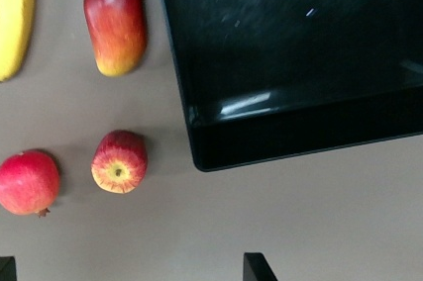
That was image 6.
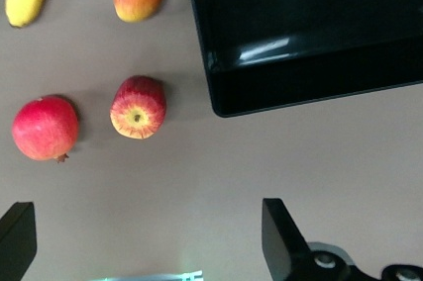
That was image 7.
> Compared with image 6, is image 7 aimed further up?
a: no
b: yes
a
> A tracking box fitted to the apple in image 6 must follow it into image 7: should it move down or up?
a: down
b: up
b
